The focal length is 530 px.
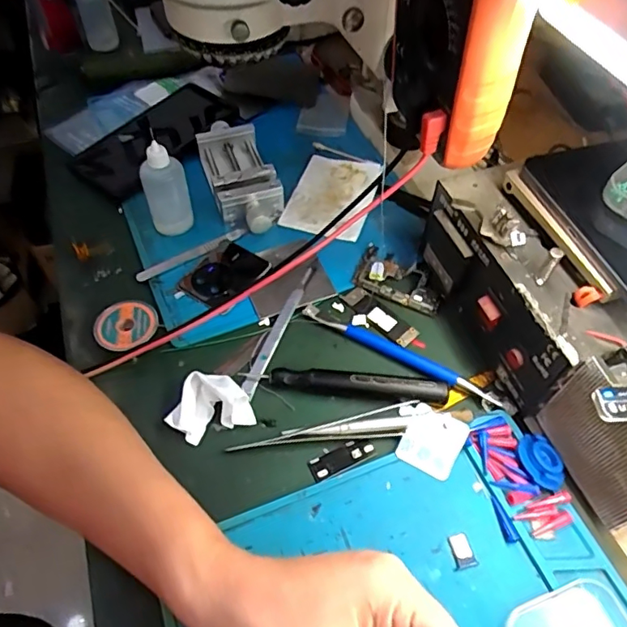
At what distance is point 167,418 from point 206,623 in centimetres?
15.1

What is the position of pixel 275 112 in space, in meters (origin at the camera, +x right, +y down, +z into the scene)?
(-0.042, -0.222, 0.582)

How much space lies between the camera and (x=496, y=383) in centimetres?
38.3

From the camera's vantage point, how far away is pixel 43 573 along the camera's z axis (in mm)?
1016

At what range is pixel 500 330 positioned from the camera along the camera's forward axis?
0.355 metres

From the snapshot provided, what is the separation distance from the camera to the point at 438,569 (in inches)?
12.23

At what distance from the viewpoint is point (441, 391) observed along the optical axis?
36.5 cm

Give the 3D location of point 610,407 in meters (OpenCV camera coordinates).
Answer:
(0.154, 0.049, 0.275)

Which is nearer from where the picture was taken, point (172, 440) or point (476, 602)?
point (476, 602)

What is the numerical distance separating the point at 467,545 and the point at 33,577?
1002mm

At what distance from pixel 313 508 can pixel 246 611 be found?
10.6cm

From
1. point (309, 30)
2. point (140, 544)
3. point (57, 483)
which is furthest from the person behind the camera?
point (309, 30)

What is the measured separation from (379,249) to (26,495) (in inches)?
12.34

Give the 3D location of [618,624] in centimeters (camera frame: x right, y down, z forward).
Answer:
(16.8, 17.1, 29.1)

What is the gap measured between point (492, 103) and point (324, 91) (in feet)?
1.167

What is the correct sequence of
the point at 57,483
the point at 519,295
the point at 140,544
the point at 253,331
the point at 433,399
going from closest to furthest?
1. the point at 140,544
2. the point at 57,483
3. the point at 519,295
4. the point at 433,399
5. the point at 253,331

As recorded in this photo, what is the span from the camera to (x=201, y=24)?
35.3 cm

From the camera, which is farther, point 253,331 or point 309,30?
point 309,30

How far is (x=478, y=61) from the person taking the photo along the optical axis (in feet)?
0.842

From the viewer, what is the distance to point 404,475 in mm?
344

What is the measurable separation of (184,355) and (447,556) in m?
0.226

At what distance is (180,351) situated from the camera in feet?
1.308

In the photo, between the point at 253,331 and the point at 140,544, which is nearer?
the point at 140,544
